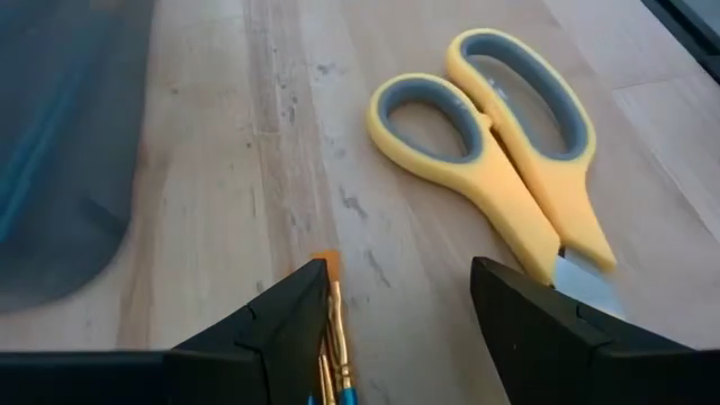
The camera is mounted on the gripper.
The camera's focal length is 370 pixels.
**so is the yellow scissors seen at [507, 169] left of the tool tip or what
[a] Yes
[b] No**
[b]

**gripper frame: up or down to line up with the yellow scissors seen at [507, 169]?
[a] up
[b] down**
[a]

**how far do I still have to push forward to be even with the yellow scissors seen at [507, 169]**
1.1 centimeters

